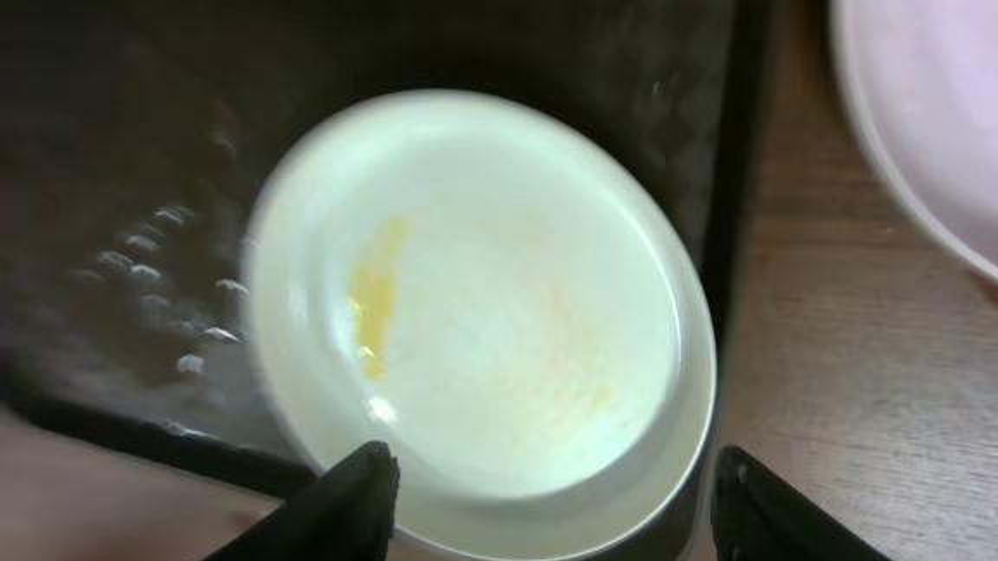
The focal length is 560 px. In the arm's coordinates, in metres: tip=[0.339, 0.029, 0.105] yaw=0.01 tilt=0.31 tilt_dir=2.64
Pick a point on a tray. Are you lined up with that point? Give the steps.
Tray: at (175, 217)
Going straight down, the gripper lands at: (635, 281)
Gap right in the picture ≈ -0.214 m
Gap up in the picture ≈ 0.010 m
Picture right, in the arm's axes = (cos(yaw), sin(yaw)) = (cos(0.01), sin(0.01)) = (1.000, 0.010)
Picture up, in the arm's axes = (-sin(yaw), cos(yaw)) = (-0.010, 1.000)
Move = gap right * picture right + gap up * picture up = -0.214 * (1.000, 0.010) + 0.010 * (-0.010, 1.000) = (-0.214, 0.008) m
Target = tip + move = (0.339, 0.029) + (-0.214, 0.008) = (0.125, 0.037) m
Length of the move = sqrt((-0.214)^2 + 0.008^2) = 0.214 m
Lined up (within 0.02 m)? 0.214 >= 0.02, so no
